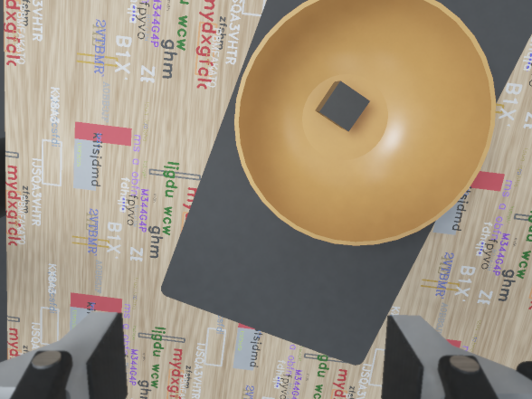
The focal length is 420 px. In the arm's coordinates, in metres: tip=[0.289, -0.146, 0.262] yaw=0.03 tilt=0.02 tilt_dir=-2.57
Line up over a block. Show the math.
Block: at (342, 105)
Where the gripper would land: (259, 174)
Gap right in the picture ≈ 0.064 m
Gap up in the picture ≈ 0.051 m
Picture right, in the arm's axes = (cos(yaw), sin(yaw)) = (cos(0.03), sin(0.03)) = (1.000, 0.030)
Picture up, in the arm's axes = (-sin(yaw), cos(yaw)) = (-0.030, 1.000)
Move = gap right * picture right + gap up * picture up = 0.064 * (1.000, 0.030) + 0.051 * (-0.030, 1.000) = (0.062, 0.053) m
New position = tip + move = (0.289, -0.146) + (0.062, 0.053) = (0.351, -0.093) m
Length of the move = sqrt(0.062^2 + 0.053^2) = 0.082 m
Already lined up (within 0.02 m)? 0.082 >= 0.02, so no
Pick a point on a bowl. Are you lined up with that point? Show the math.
Bowl: at (395, 135)
Where the gripper would land: (259, 174)
Gap right in the picture ≈ 0.114 m
Gap up in the picture ≈ 0.026 m
Picture right, in the arm's axes = (cos(yaw), sin(yaw)) = (cos(0.03), sin(0.03)) = (1.000, 0.030)
Picture up, in the arm's axes = (-sin(yaw), cos(yaw)) = (-0.030, 1.000)
Move = gap right * picture right + gap up * picture up = 0.114 * (1.000, 0.030) + 0.026 * (-0.030, 1.000) = (0.113, 0.029) m
New position = tip + move = (0.289, -0.146) + (0.113, 0.029) = (0.402, -0.117) m
Length of the move = sqrt(0.113^2 + 0.029^2) = 0.117 m
Lined up (within 0.02 m)? 0.117 >= 0.02, so no
